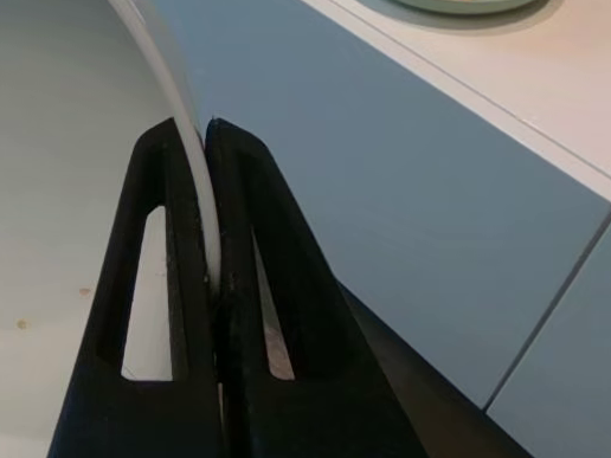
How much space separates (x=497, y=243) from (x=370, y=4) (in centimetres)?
21.9

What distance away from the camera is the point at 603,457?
689 mm

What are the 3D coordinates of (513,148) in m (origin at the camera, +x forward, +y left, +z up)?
(0.578, -0.141, 0.058)

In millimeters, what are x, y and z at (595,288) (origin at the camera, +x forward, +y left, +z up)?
(596, -196, -40)

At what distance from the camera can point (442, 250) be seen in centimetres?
69.3

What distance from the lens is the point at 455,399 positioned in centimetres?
89.4

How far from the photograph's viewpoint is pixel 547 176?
1.875 feet

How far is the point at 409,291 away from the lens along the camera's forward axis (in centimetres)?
76.2

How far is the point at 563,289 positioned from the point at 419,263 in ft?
0.454

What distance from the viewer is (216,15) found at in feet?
2.490

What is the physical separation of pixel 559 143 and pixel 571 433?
10.39 inches

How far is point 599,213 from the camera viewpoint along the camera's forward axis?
55.7cm

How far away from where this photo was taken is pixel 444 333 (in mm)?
756

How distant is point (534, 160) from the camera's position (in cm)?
57.0

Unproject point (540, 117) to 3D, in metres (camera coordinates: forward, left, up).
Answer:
(0.589, -0.162, 0.081)
